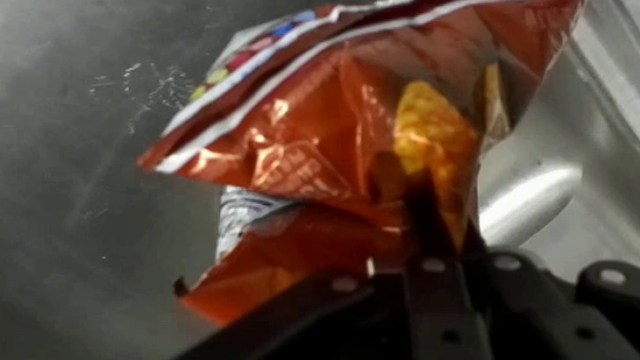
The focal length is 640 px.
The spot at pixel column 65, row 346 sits 18.3 inches from the camera.
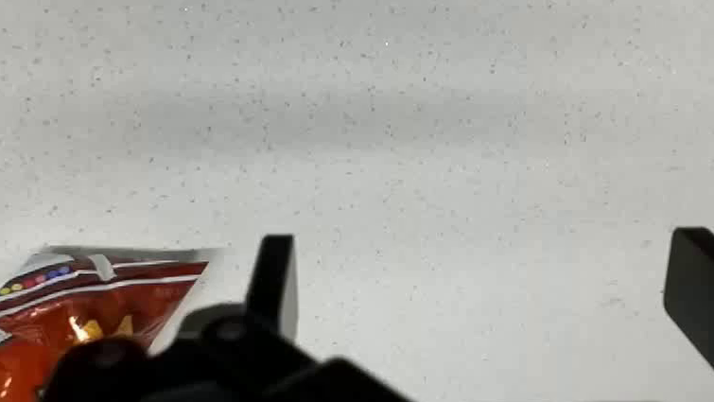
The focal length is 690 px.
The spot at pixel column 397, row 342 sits 22.1 inches from the camera.
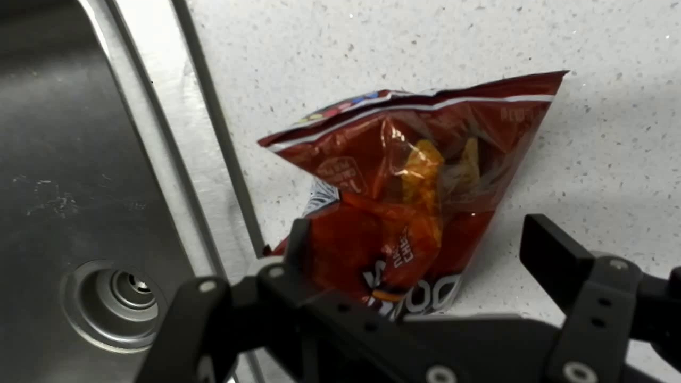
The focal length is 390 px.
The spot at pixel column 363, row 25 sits 7.5 inches from the camera.
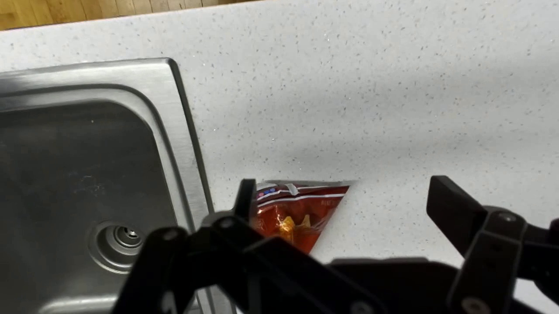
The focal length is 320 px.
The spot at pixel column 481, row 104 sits 13.6 inches from the camera.
